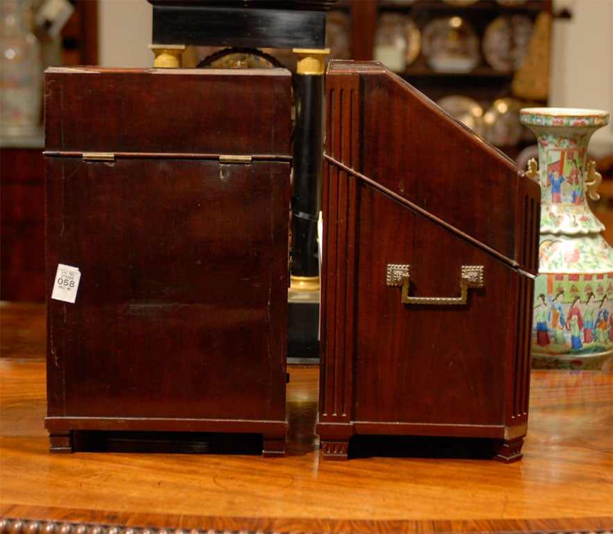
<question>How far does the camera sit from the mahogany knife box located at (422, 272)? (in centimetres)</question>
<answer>159.3 cm</answer>
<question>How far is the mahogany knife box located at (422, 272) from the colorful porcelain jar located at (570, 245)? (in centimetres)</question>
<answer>46.4 cm</answer>
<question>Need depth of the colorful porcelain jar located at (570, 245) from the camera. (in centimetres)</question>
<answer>199.5 cm</answer>
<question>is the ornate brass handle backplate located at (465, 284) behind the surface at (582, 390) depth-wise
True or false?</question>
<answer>False</answer>
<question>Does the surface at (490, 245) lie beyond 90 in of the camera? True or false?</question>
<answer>False</answer>
